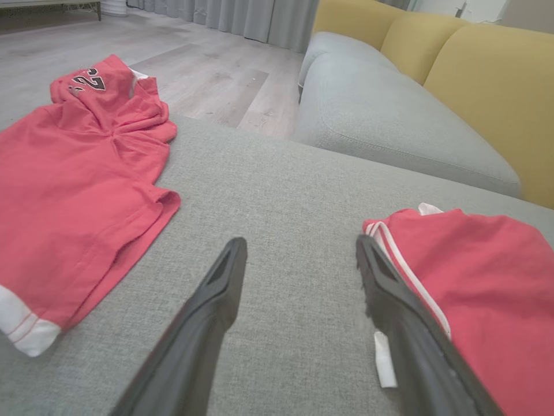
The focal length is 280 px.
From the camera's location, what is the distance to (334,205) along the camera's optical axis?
0.973 feet

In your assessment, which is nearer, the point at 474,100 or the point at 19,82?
the point at 474,100

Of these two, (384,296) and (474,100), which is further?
(474,100)

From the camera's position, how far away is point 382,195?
33.4 centimetres

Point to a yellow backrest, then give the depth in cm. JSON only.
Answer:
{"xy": [537, 104], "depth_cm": 71.6}

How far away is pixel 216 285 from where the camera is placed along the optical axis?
0.261 ft

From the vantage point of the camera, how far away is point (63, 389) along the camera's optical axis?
143 mm

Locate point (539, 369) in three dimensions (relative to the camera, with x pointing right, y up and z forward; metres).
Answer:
(0.167, -0.103, 0.156)

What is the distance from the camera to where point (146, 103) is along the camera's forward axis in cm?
34.5

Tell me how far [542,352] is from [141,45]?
8.403 ft

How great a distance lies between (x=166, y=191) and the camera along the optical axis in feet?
0.796

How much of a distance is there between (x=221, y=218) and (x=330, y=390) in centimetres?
15.6

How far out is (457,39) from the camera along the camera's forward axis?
4.070 ft

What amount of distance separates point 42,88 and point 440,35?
1.890 m

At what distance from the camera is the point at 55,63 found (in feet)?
4.930

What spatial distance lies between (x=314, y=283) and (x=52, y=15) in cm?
310.8

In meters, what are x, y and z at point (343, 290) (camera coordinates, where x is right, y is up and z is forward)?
(0.051, -0.064, 0.211)
